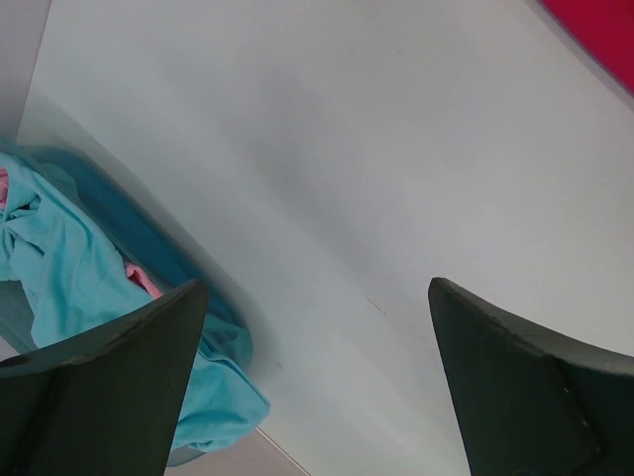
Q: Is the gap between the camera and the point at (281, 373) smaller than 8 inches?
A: no
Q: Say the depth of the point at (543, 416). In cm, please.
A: about 7.4 centimeters
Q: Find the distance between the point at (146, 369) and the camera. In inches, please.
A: about 3.9 inches
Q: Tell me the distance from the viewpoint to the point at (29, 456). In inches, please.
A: about 2.5 inches
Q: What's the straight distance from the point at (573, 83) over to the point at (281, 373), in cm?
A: about 36.4 centimeters
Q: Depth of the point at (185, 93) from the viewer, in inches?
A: about 12.8 inches
